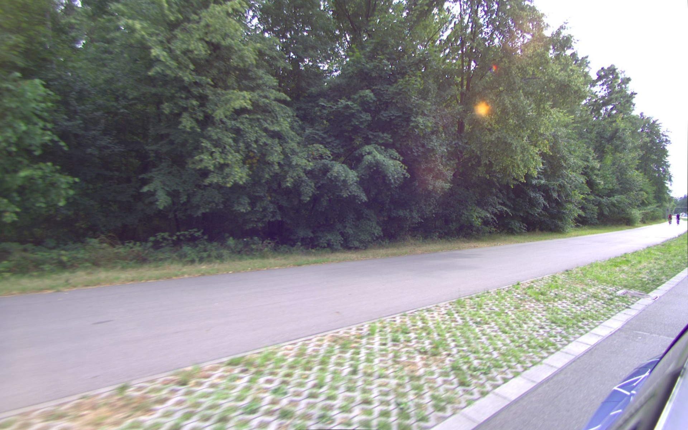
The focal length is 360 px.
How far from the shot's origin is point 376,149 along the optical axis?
10503 millimetres

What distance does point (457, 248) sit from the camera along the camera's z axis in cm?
1241

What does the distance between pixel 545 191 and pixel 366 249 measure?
1613 centimetres

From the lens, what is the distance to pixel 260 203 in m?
10.1

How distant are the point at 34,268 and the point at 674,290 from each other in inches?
488

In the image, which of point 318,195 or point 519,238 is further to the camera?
point 519,238

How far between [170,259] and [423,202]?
8.90 m

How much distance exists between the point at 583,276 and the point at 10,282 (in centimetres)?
1108

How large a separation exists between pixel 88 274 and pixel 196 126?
149 inches

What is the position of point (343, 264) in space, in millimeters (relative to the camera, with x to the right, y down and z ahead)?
(107, 1253, 8693)

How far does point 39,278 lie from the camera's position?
6.33 metres

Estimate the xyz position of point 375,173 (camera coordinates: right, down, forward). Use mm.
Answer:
(1172, -1165, 11435)

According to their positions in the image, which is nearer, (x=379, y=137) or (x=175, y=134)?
(x=175, y=134)

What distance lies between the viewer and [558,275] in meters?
8.00

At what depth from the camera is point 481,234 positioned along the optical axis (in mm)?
17567

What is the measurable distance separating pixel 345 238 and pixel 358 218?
126 cm

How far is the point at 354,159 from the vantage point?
1282 centimetres

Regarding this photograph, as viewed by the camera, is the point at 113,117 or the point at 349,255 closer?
the point at 349,255

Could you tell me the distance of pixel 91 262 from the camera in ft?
24.4

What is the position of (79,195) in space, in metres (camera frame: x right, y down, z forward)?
(-7.24, -0.42, 9.91)

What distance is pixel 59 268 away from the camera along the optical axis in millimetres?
6991

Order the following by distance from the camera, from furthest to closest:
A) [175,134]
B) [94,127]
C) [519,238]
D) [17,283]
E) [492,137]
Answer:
1. [519,238]
2. [492,137]
3. [94,127]
4. [175,134]
5. [17,283]

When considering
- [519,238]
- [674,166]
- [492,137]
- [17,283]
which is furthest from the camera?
[674,166]
